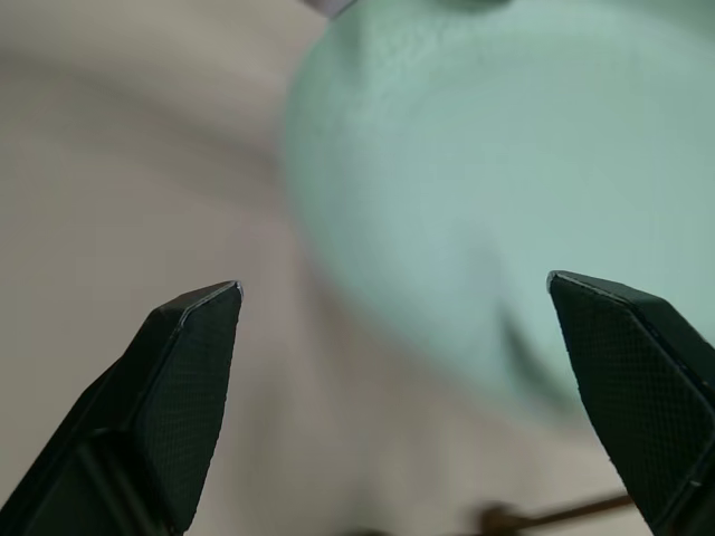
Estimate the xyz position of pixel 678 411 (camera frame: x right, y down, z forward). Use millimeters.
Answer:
(47, 21, 63)

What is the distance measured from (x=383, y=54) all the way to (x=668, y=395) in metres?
0.148

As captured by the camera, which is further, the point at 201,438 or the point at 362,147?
the point at 362,147

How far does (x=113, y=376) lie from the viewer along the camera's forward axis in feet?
0.207

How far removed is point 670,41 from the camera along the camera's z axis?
0.178 meters

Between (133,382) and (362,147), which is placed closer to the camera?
(133,382)

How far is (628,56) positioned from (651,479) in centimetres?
17.7

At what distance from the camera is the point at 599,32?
180 millimetres

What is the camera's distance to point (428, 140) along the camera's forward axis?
0.162 metres

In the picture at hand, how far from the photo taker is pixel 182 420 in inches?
2.73

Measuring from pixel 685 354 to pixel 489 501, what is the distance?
228mm

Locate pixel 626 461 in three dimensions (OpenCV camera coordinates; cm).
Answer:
(4.7, 3.4, 7.5)

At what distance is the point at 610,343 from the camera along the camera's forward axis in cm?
8.0

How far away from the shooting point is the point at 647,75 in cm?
17.9

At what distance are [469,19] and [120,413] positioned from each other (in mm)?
182

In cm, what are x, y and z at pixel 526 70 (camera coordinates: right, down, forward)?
(7.1, -7.9, 17.7)

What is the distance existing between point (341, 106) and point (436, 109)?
0.036 meters

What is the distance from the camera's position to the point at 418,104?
0.549 ft

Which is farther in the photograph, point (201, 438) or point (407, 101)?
point (407, 101)

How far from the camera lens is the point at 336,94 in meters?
0.164
